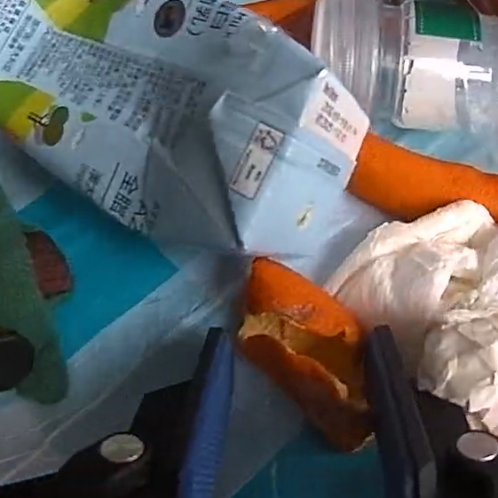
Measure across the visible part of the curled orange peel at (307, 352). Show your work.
Physical size ≈ 2.3 cm
Edges: (276, 384), (350, 311)
Size in the image = √((350 − 276)² + (384 − 311)²) = 104 px
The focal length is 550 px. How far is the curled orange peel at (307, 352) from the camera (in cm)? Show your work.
Depth = focal length × physical size ÷ size in the image = 550 × 2.3 ÷ 104 = 12.2 cm
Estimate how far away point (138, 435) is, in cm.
8.2
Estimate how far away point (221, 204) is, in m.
0.112
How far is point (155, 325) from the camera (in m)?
0.130
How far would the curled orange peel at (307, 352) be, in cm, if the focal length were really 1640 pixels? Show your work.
Depth = focal length × physical size ÷ size in the image = 1640 × 2.3 ÷ 104 = 36.3 cm
